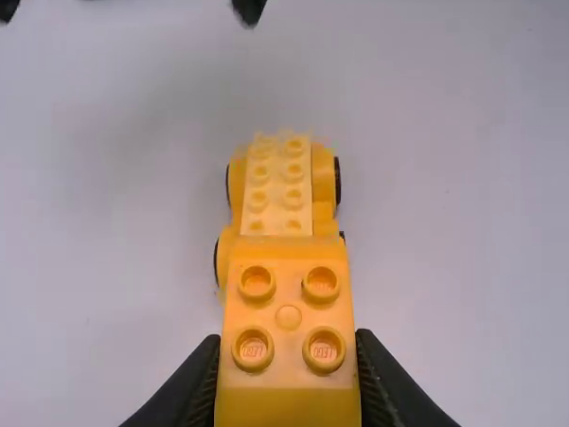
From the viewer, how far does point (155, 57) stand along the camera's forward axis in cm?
32.1

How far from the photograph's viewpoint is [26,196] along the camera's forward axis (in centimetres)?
24.4

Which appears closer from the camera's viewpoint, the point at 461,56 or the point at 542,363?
the point at 542,363

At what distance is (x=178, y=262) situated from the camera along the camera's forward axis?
0.668 ft

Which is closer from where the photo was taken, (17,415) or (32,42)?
(17,415)

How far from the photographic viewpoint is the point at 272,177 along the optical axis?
6.84 inches

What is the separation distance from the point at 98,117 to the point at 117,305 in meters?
0.161

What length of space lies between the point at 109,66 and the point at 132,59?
20 mm

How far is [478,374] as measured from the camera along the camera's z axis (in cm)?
15.6

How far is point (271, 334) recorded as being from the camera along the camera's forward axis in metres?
0.088

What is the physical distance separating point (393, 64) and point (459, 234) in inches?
5.97

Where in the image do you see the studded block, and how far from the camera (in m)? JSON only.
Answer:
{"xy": [288, 306], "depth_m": 0.091}

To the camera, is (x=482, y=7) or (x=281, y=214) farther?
(x=482, y=7)

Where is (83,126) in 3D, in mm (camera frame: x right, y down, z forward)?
(-152, -66, 279)

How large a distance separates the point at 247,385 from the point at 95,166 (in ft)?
0.728

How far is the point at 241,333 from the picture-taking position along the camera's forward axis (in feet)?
0.280

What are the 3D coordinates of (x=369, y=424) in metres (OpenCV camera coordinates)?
(0.018, 0.044, 0.076)

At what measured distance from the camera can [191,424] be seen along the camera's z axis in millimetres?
62
